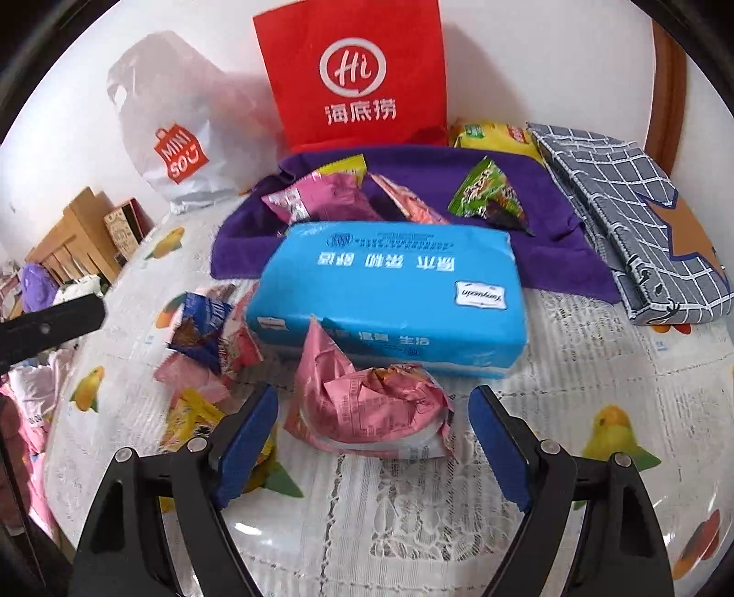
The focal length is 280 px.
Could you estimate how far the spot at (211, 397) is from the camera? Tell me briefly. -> Approximately 16.3 centimeters.
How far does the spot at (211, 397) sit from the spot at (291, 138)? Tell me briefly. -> ~35.6 centimeters
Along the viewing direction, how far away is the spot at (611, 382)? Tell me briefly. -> Looks like 14.5 centimeters.
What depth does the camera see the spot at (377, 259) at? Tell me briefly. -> Close to 15.7 centimeters.
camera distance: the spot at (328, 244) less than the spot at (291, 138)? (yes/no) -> Yes.
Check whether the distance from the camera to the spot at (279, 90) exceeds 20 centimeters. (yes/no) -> Yes.
